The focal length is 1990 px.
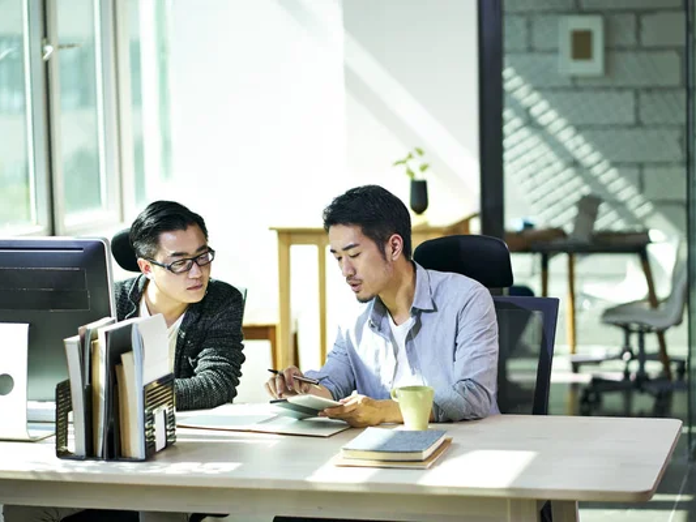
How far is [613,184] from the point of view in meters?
7.49

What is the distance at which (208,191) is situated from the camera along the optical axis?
9.13 m

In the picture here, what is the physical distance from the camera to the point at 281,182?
908 centimetres

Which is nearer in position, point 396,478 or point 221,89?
point 396,478

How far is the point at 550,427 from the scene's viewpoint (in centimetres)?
415

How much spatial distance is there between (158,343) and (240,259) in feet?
17.3

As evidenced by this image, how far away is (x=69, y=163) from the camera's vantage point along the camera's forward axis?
293 inches

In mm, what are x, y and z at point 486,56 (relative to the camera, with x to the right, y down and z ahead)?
(522, -771, 7507)

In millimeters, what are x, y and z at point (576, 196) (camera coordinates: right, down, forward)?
(862, -244, 7505)

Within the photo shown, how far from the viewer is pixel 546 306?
4739mm

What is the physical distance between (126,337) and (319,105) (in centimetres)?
520

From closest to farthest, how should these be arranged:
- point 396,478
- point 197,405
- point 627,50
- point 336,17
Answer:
point 396,478 → point 197,405 → point 627,50 → point 336,17

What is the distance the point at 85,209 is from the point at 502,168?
5.31ft

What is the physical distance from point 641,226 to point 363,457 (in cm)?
403

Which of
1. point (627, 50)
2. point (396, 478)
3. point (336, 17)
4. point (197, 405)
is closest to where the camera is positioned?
point (396, 478)

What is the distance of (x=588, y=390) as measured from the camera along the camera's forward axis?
767 cm

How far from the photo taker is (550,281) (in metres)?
7.55

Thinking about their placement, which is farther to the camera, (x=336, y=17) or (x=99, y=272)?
(x=336, y=17)

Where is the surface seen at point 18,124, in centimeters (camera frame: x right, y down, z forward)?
(-111, -46, 674)

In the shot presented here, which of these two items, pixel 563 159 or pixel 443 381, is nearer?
pixel 443 381

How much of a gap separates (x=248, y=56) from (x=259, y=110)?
0.81 feet

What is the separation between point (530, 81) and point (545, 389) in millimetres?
2944

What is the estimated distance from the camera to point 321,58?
29.5 feet
